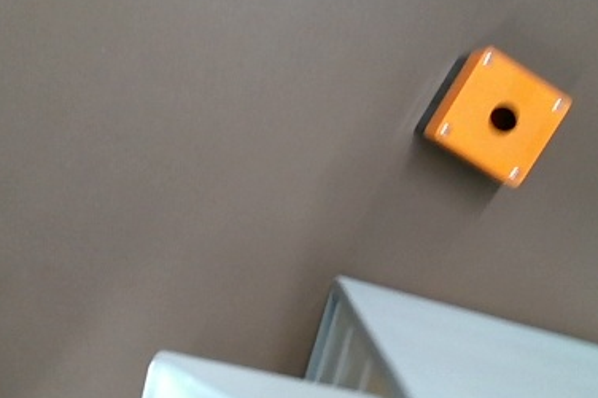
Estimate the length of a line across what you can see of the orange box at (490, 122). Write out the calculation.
Physical size ≈ 7.6 cm
Edges: (466, 159), (526, 69)
Size in the image = √((526 − 466)² + (159 − 69)²) = 108 px
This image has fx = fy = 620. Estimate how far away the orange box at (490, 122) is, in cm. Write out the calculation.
Depth = focal length × physical size / size in the image = 620 × 7.6 / 108 = 43.6 cm
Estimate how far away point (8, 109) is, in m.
0.481
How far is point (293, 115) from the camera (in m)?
0.495
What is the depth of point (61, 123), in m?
0.486
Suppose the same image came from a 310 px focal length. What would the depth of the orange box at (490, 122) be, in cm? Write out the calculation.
Depth = focal length × physical size / size in the image = 310 × 7.6 / 108 = 21.8 cm
